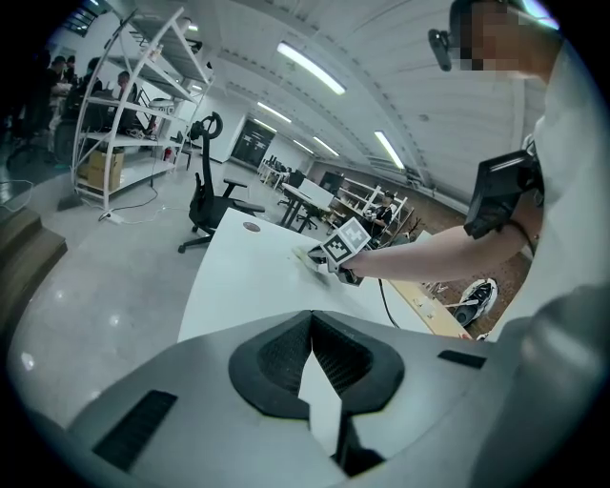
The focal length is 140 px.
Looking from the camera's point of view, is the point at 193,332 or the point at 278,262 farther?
the point at 278,262

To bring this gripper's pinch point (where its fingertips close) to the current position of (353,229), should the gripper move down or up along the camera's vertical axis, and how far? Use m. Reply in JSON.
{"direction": "up", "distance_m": 0.080}

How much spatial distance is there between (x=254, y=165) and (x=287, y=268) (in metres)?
6.867

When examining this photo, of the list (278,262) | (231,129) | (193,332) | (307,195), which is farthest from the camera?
(231,129)

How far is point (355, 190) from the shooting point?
481.7 cm

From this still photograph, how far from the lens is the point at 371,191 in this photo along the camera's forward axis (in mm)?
4198

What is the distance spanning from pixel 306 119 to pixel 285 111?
83.9 cm

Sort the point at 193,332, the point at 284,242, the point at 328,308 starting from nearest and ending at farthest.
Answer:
the point at 193,332 < the point at 328,308 < the point at 284,242

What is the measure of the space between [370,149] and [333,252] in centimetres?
485.4

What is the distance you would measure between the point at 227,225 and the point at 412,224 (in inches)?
172.07

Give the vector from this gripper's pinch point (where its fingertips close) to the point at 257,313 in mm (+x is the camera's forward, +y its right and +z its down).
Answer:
(98, -89, 60)

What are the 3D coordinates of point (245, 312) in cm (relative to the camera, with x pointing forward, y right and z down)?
(19.8, -9.7, 10.8)

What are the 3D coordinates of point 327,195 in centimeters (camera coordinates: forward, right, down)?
(219.0, 29.3, -71.9)

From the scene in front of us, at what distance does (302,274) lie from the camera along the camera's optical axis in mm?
371

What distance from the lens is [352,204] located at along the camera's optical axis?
15.352ft

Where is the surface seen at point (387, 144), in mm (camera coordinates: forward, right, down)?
(2367, 1583, -1962)

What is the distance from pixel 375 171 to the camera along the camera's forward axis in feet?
14.648

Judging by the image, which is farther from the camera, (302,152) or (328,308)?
(302,152)

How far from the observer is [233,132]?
4.455m

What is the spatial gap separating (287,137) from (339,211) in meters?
3.973

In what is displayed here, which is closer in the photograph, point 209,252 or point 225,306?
point 225,306

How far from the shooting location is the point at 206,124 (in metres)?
3.905

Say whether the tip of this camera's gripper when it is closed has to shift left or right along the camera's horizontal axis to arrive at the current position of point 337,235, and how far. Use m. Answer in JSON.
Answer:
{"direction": "right", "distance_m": 0.052}

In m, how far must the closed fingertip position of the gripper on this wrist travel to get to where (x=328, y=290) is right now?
0.272

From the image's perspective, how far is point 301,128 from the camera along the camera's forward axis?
4437 millimetres

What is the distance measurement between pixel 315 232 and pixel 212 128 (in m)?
5.607

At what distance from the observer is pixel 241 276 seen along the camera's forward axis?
252mm
